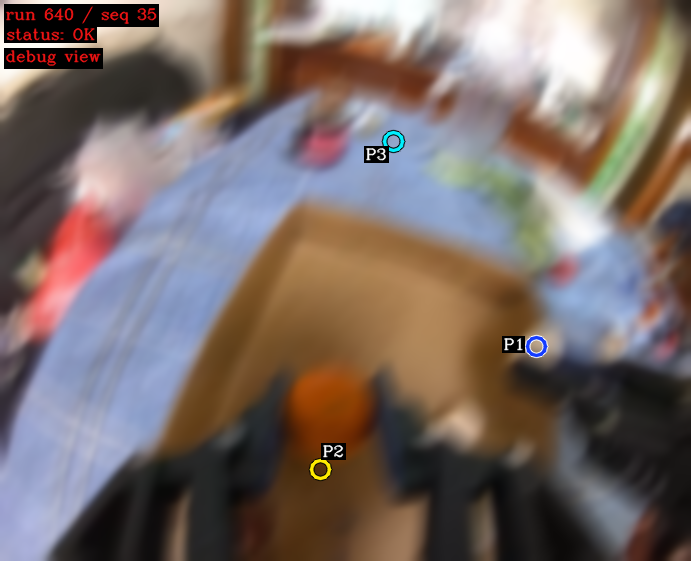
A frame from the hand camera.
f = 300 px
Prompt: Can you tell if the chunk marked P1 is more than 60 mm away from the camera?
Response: Yep.

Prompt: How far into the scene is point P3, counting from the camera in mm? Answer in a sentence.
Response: From where the picture was taken, point P3 is about 398 mm away.

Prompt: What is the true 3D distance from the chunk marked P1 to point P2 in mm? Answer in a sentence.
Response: The actual distance between the chunk marked P1 and point P2 is close to 134 mm.

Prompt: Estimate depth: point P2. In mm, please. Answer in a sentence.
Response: In this image, the depth of point P2 is roughly 135 mm.

